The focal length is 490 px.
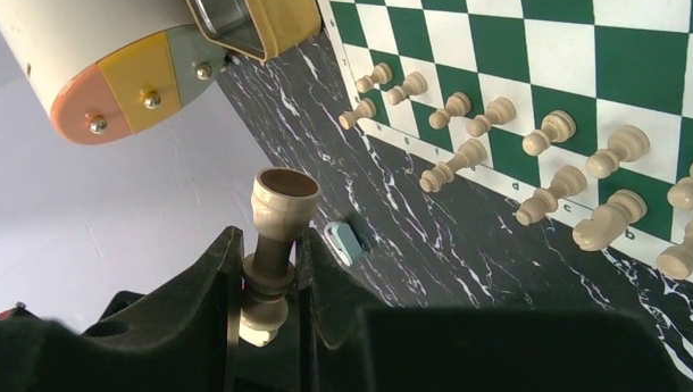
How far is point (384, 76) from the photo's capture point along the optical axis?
14.74 inches

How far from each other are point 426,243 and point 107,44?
1.286ft

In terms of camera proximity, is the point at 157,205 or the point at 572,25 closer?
the point at 572,25

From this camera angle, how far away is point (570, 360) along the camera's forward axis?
0.034m

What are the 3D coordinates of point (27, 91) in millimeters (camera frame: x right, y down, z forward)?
(-563, -184, 807)

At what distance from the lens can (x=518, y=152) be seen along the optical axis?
31.5cm

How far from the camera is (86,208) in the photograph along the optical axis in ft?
2.630

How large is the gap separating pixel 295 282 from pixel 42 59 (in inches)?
19.78

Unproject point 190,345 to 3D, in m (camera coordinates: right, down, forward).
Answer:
(-0.026, 0.025, 0.079)

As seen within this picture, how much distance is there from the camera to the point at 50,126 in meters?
0.807

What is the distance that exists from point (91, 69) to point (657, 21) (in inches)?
19.23

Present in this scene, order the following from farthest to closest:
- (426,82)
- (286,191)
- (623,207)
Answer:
(426,82) > (623,207) > (286,191)

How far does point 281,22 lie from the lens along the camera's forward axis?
0.398 metres

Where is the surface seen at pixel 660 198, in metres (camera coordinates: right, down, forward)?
(0.149, 0.001, 0.250)

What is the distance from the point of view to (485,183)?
14.24 inches

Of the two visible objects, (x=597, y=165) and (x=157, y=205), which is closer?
(x=597, y=165)

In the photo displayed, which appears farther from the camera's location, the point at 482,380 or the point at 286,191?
the point at 286,191

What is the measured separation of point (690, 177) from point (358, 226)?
0.466 metres

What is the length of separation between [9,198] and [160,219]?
0.253 m

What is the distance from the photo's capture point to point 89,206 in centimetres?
80.3

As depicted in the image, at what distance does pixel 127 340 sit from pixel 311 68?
1.501 ft

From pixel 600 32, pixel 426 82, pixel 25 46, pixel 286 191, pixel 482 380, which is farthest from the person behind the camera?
pixel 25 46

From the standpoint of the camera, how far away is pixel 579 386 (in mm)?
33
